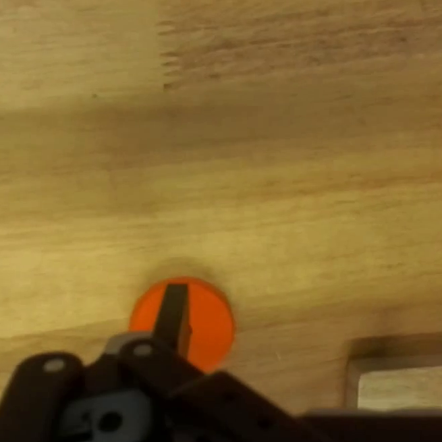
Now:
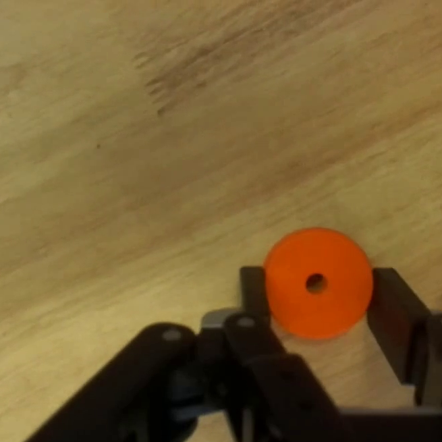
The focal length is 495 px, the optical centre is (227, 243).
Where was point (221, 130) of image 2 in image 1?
[216, 126]
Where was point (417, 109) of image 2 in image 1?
[394, 174]
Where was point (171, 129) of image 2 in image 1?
[170, 106]
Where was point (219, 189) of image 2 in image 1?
[195, 180]
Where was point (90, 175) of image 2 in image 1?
[77, 121]
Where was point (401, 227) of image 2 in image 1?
[340, 271]
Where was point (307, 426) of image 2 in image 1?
on the gripper
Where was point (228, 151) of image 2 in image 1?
[216, 148]
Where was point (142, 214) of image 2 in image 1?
[115, 177]
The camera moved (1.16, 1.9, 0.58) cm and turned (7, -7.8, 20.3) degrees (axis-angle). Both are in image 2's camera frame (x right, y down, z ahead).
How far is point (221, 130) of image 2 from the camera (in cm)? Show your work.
In image 1: (216, 126)
Lens distortion: small
Corrected for the turn = (216, 126) rotated by (-7, 7.8, -20.3) degrees = (253, 186)
Disparity in y = 186 - 130 = 56 px
Pixels from centre = 186 - 243 = -57 px
Depth = (focal length * move down - pixels from centre * move ahead) / disparity = (495 * 1.9 - (-57) * 0.58) / 56 = (940.5 - (-33.06)) / 56 = 973.56 / 56 = 17.4 cm
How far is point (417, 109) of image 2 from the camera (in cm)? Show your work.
In image 1: (394, 174)
Lens distortion: small
Corrected for the turn = (394, 174) rotated by (-7, 7.8, -20.3) degrees = (442, 164)
Disparity in y = 164 - 109 = 55 px
Pixels from centre = 164 - 243 = -79 px
Depth = (focal length * move down - pixels from centre * move ahead) / disparity = (495 * 1.9 - (-79) * 0.58) / 55 = (940.5 - (-45.82)) / 55 = 986.32 / 55 = 17.9 cm
